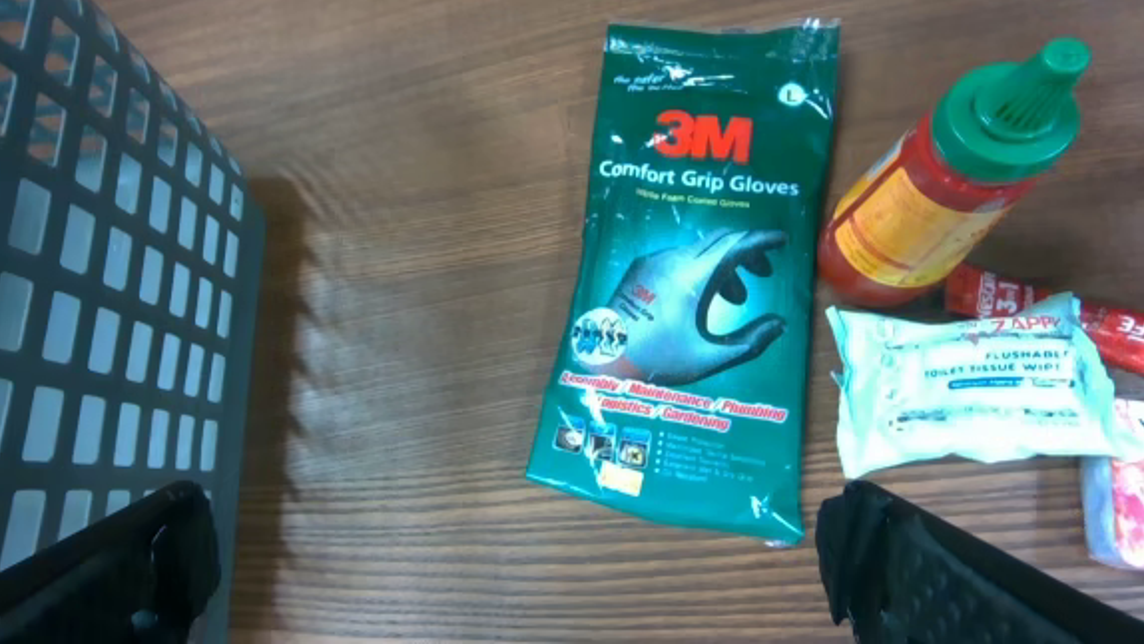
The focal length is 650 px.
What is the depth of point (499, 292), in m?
0.392
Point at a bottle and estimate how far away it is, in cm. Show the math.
Pixel: (921, 206)
Edge pixels: (917, 125), (1005, 212)
Size in the image = √((1005 − 917)² + (212 − 125)²) = 124 px
Physical size ≈ 4.7 cm
Depth = focal length × physical size ÷ size in the image = 650 × 4.7 ÷ 124 = 24.6 cm
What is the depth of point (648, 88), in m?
0.397
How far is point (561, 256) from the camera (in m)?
0.392
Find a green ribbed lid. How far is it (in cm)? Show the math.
Pixel: (1007, 116)
Edge pixels: (1000, 64), (1040, 171)
Size in the image = √((1040 − 1000)² + (171 − 64)²) = 114 px
Physical size ≈ 3.8 cm
Depth = focal length × physical size ÷ size in the image = 650 × 3.8 ÷ 114 = 21.7 cm
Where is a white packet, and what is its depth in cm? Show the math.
Pixel: (989, 391)
Edge pixels: (984, 320), (993, 461)
Size in the image = √((993 − 984)² + (461 − 320)²) = 141 px
Physical size ≈ 6.6 cm
Depth = focal length × physical size ÷ size in the image = 650 × 6.6 ÷ 141 = 30.4 cm
